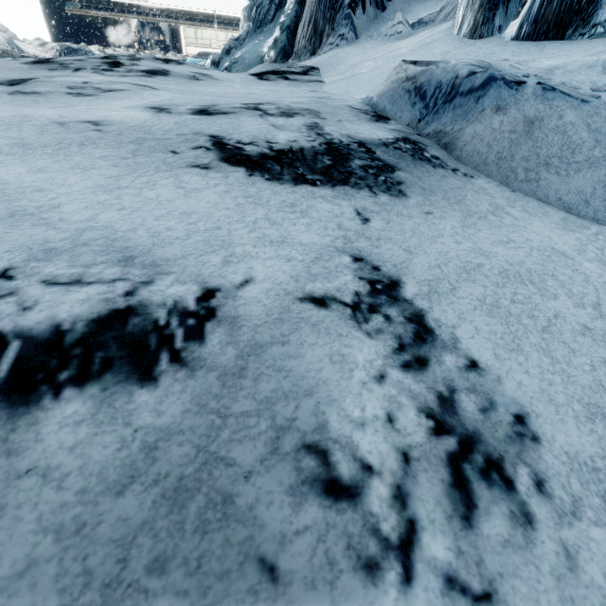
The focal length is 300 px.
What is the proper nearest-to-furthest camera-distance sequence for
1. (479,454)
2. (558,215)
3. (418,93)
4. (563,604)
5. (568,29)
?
(563,604) → (479,454) → (558,215) → (418,93) → (568,29)

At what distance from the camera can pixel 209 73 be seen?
6.31 metres

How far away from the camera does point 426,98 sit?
3.19 metres

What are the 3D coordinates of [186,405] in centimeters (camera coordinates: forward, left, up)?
(65, 25, -22)

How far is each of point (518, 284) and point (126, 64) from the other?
709 centimetres

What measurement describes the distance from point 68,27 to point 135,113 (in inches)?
1940

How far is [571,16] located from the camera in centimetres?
411

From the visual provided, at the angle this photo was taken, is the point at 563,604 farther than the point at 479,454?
No

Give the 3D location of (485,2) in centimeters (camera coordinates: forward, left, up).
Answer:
(511, -307, 507)

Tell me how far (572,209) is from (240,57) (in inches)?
560

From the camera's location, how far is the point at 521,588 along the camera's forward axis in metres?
0.51

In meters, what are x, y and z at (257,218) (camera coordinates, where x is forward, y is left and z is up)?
(1.28, 0.19, 0.36)

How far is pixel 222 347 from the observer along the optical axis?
76 cm

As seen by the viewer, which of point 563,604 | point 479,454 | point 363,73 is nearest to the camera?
point 563,604

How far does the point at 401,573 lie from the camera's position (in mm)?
491

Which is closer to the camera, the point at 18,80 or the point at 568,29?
the point at 18,80

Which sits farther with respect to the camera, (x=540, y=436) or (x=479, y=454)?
(x=540, y=436)

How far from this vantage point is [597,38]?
12.9 ft

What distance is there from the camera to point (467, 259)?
1.35 m

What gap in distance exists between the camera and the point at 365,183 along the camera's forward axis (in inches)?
70.1

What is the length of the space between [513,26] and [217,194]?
6.23m

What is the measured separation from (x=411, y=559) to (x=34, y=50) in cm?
4456

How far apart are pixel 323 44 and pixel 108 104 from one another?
9230 mm
